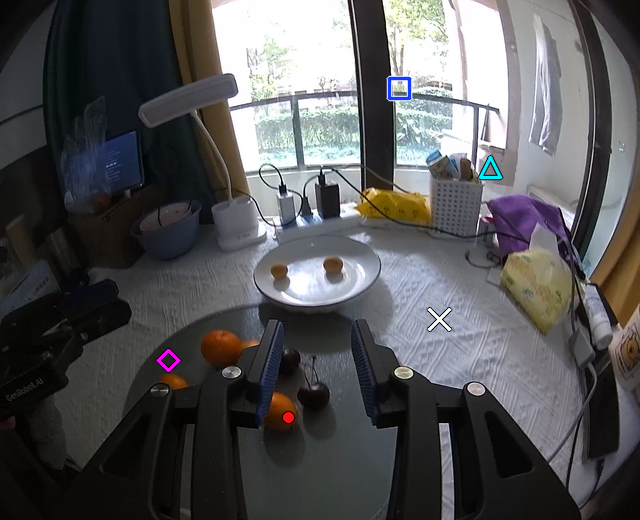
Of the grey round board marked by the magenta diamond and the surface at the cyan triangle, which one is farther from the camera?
the surface at the cyan triangle
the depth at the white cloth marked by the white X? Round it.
about 27 centimeters
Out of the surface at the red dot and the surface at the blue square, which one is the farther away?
the surface at the blue square
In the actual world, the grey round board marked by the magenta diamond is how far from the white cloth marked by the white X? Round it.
about 34 centimeters
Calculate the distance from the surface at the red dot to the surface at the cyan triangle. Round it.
about 220 centimeters
